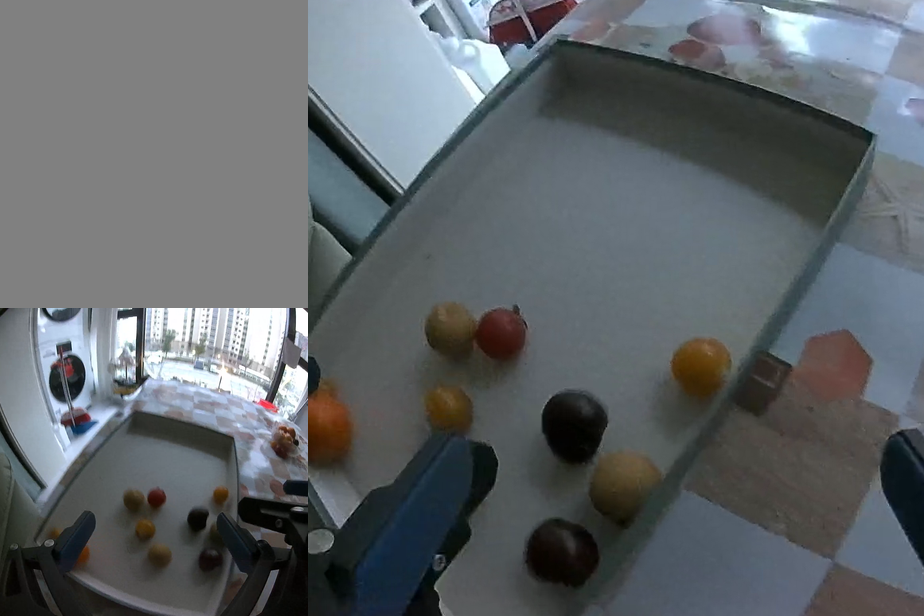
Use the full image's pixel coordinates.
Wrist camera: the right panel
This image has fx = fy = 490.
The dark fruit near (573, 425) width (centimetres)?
2.6
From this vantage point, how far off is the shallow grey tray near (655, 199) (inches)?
9.7
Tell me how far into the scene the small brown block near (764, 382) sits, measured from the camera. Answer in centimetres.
19.8
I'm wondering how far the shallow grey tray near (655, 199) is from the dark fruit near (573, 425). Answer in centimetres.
12.2
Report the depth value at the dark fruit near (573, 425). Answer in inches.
7.1
